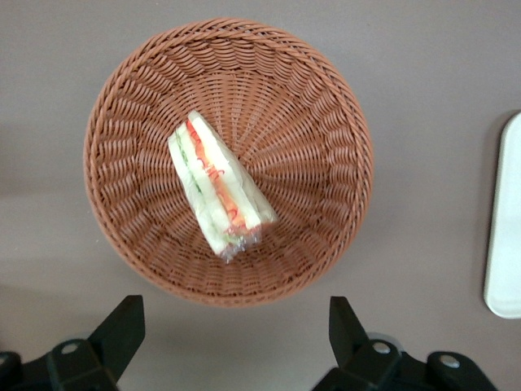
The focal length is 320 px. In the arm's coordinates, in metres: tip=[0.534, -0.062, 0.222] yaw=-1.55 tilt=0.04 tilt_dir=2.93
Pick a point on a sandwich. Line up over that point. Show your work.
Sandwich: pixel (218, 192)
Going straight down, the gripper lands at: (248, 239)
Error right in the image ≈ -0.026 m
Error up in the image ≈ 0.035 m
Image right, in the arm's axes = (cos(yaw), sin(yaw)) = (cos(-1.55), sin(-1.55)) = (0.021, -1.000)
Image up, in the arm's axes = (-sin(yaw), cos(yaw)) = (1.000, 0.021)
Move = error right × image right + error up × image up = -0.026 × (0.021, -1.000) + 0.035 × (1.000, 0.021) = (0.034, 0.027) m
New position = tip + move = (0.534, -0.062) + (0.034, 0.027) = (0.568, -0.035) m
Length of the move = √(0.034² + 0.027²) = 0.043 m
Lined up before moving (within 0.02 m)? 0.043 ≥ 0.02, so no
